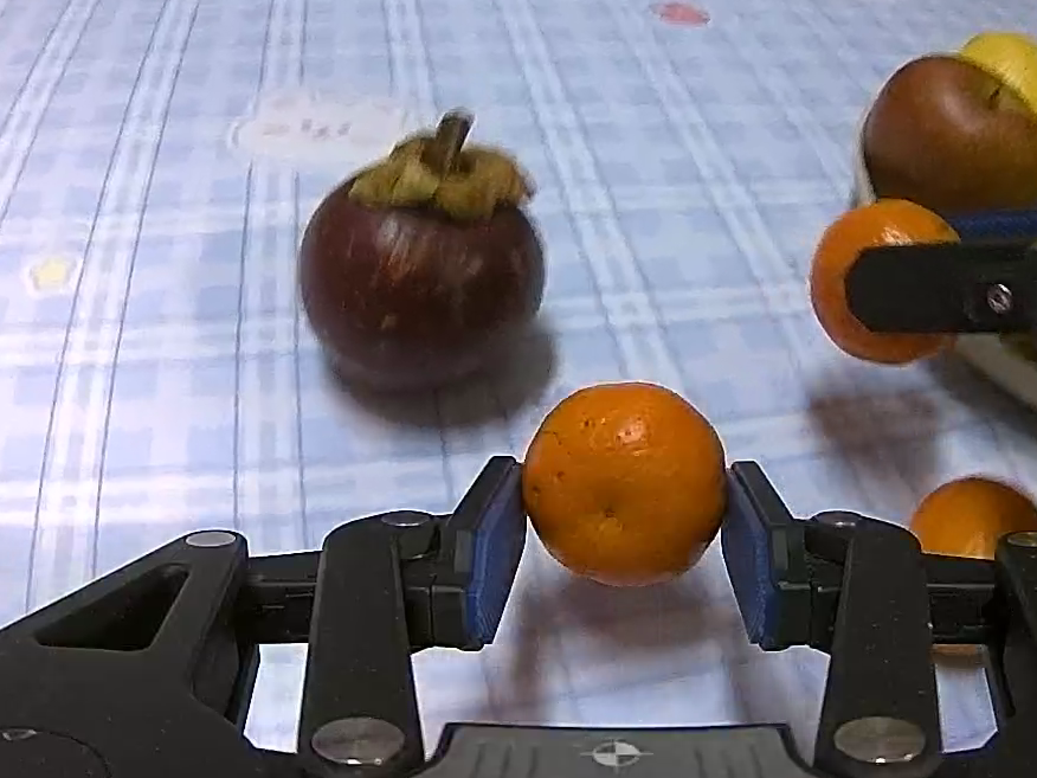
The small orange at column 624, row 497 vs the mangosteen: which is smaller in real life? -> the small orange
In the photo, does the mangosteen lie right or left of the small orange at column 624, row 497? -> left
To get to the small orange at column 624, row 497, does the mangosteen need to travel up or down in the frame? -> down
